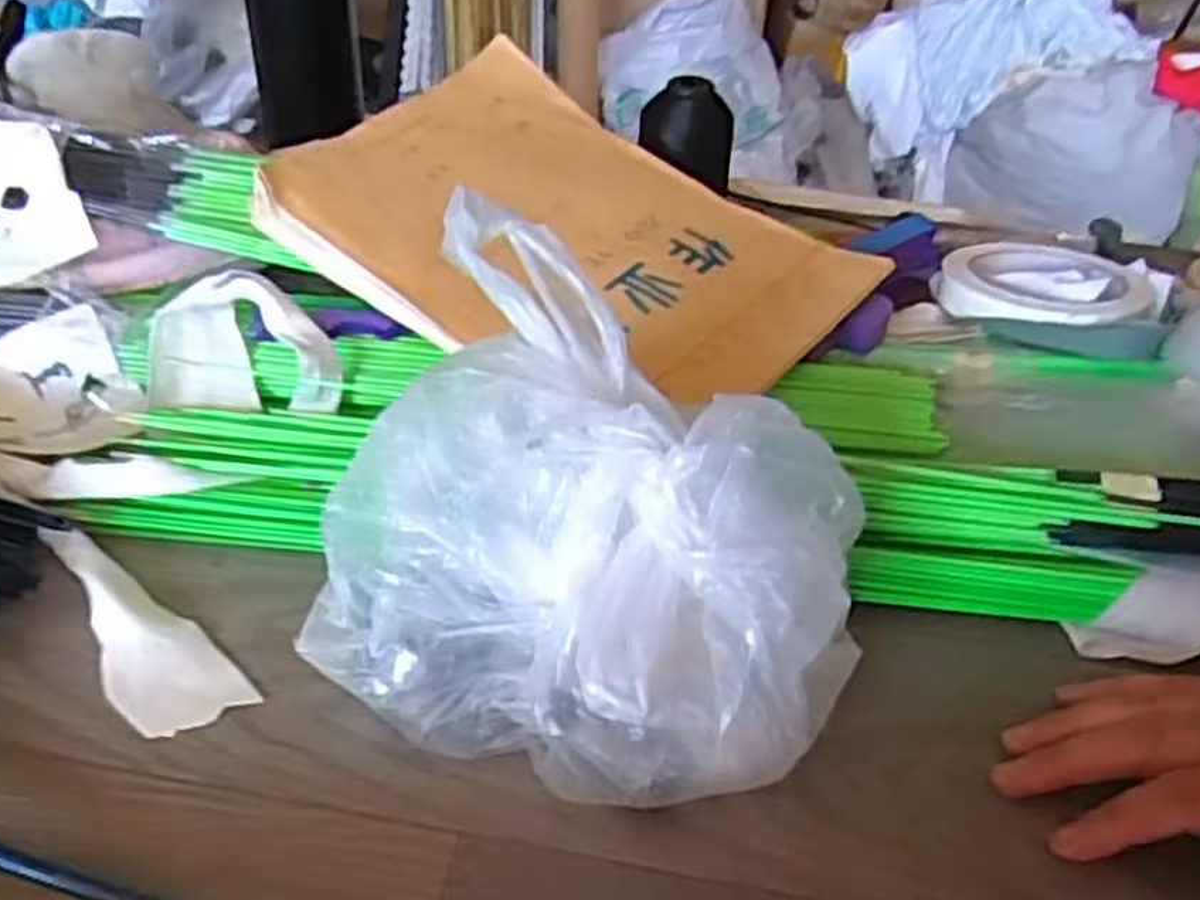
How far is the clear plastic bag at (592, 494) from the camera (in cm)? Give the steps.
Edges: (355, 451), (860, 657)
Real size: about 17.9 cm
Size in the image = sqrt((860 - 355)^2 + (657 - 451)^2) = 545 px
Focal length: about 1040 px
Distance = focal length * real size / size in the image = 1040 * 17.9 / 545 = 34.2 cm
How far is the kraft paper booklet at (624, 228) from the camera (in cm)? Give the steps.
Edges: (256, 180), (889, 268)
Real size: about 30.9 cm
Size in the image = sqrt((889 - 256)^2 + (268 - 180)^2) = 639 px
Distance = focal length * real size / size in the image = 1040 * 30.9 / 639 = 50.3 cm
